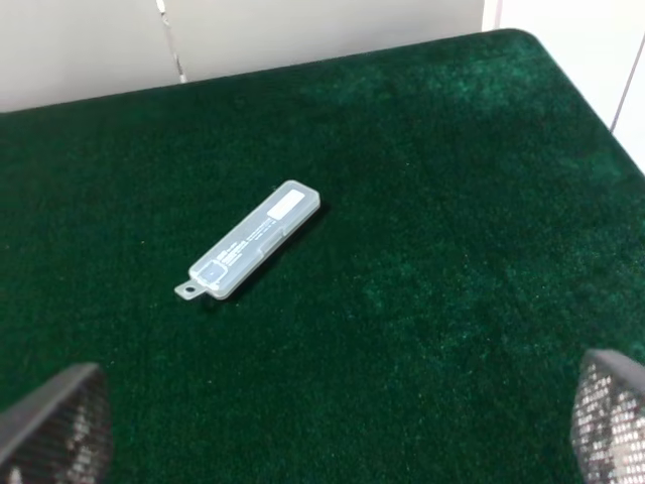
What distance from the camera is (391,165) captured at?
570 mm

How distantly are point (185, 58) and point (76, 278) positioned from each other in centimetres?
35.6

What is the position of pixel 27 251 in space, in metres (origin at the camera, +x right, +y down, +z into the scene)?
(-0.249, 0.008, 0.519)

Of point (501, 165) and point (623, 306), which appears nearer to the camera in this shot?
point (623, 306)

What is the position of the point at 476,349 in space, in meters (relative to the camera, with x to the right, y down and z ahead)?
(0.109, 0.077, 0.442)

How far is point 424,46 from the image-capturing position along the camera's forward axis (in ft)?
2.293

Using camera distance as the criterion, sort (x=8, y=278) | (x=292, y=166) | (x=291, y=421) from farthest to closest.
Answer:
(x=292, y=166) → (x=8, y=278) → (x=291, y=421)

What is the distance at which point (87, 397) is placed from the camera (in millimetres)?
101

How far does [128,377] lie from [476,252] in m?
0.283

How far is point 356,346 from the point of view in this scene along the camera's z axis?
0.447 m

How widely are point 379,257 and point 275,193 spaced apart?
0.109 meters

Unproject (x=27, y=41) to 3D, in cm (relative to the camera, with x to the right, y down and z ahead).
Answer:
(-33.5, -22.6, 70.0)

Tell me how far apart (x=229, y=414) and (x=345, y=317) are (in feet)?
0.362

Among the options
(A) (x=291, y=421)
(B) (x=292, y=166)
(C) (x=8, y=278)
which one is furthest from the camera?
(B) (x=292, y=166)

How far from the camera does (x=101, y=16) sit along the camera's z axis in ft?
2.290

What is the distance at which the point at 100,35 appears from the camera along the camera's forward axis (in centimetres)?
71.2

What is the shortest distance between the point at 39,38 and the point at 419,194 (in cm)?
47.4

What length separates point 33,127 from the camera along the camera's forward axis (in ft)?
2.068

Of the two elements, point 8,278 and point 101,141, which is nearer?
point 8,278

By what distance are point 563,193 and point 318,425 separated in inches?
11.76

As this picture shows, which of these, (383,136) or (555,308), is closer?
(555,308)

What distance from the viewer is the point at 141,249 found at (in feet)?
1.692

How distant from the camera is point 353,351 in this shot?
1.457 feet
